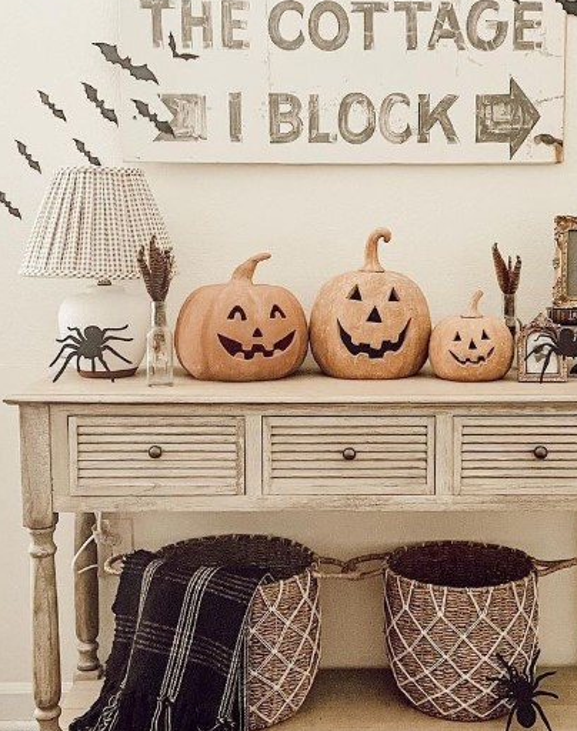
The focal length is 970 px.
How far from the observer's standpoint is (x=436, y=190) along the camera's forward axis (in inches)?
93.3

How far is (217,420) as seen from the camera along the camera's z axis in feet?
6.49

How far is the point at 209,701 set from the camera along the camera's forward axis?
2.04m

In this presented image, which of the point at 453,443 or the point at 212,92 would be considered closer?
the point at 453,443

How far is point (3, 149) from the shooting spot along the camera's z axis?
7.89ft

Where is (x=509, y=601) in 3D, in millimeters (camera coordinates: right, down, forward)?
(485, 519, 2140)

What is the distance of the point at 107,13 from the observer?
234 centimetres

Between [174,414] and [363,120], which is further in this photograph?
[363,120]

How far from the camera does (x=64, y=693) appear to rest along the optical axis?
2.43 meters

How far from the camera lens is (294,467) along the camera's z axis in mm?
1979

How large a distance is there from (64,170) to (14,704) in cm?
138

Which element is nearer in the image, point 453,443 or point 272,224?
point 453,443

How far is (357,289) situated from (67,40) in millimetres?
969

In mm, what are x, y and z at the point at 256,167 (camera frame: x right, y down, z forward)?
(-80, -489, 2378)

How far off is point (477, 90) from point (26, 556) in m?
1.63

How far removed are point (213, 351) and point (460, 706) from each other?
0.95 meters

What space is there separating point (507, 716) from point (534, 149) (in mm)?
1322

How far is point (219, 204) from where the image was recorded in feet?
7.87

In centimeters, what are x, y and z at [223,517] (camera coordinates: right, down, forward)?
(-17, 39, 251)

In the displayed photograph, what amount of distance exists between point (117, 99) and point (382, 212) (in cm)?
70

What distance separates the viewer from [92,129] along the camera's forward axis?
94.0 inches
